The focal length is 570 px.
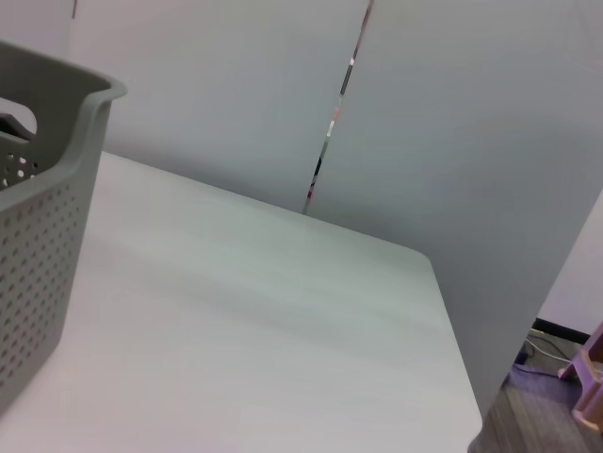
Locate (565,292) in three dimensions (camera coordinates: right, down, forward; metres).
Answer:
(1.138, 0.260, 2.434)

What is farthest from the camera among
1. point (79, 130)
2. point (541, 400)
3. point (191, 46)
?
point (541, 400)

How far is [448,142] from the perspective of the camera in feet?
2.702

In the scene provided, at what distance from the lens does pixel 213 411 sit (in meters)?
0.398

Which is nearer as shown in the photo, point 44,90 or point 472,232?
point 44,90

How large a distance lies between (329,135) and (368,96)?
0.080 m

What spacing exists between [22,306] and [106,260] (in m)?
0.233

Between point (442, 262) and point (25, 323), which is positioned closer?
point (25, 323)

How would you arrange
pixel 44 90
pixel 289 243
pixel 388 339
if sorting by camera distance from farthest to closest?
1. pixel 289 243
2. pixel 388 339
3. pixel 44 90

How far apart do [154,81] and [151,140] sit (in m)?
0.086

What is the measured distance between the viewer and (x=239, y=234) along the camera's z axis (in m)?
0.695

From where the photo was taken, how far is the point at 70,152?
0.309 meters

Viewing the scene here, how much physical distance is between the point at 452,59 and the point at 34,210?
0.645 metres

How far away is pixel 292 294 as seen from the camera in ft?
1.949

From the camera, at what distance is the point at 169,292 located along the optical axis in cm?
52.6

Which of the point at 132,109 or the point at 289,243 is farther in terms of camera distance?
the point at 132,109

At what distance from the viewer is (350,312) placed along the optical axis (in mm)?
595

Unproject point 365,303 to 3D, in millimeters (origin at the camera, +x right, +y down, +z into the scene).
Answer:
(77, 80, 626)

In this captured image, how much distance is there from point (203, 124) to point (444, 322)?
1.479 feet

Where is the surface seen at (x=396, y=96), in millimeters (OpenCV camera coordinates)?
(144, -189, 816)

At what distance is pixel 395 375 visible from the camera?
51.2 cm

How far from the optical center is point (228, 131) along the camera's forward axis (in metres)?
0.857

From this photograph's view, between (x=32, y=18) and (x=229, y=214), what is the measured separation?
0.387 metres
